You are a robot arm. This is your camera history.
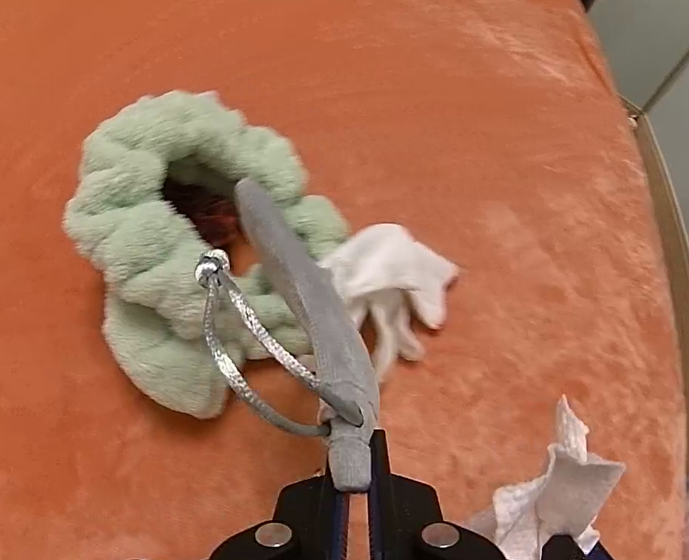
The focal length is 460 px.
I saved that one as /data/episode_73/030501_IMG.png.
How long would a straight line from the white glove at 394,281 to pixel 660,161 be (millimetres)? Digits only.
1823

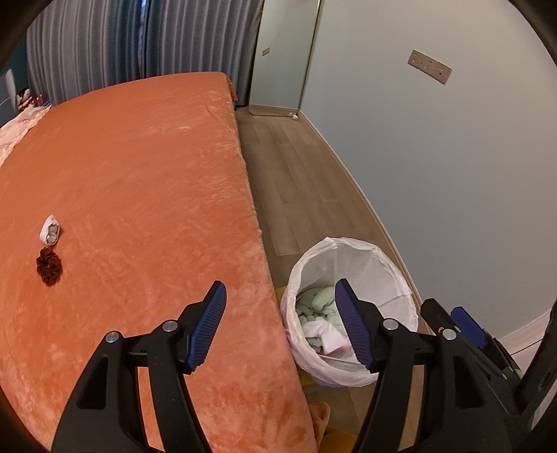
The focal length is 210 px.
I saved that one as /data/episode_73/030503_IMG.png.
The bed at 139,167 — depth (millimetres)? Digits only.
443

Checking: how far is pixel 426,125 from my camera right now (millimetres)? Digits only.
726

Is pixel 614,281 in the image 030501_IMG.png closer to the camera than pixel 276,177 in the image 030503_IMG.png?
yes

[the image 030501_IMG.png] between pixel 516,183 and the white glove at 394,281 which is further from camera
pixel 516,183

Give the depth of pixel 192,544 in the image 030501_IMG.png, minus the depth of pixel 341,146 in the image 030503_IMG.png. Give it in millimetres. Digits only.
-1191

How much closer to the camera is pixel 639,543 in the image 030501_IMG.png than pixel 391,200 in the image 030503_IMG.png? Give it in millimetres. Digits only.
781

